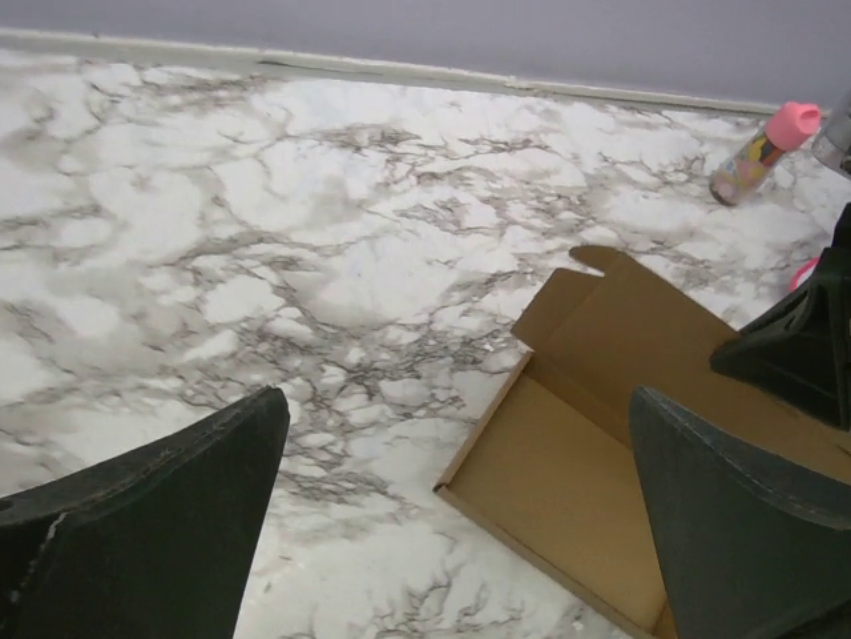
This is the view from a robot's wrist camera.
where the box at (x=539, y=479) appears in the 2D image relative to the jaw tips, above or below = below
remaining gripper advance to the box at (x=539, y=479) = 12 centimetres
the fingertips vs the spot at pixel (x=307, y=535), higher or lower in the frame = higher
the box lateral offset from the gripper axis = 5 centimetres to the right
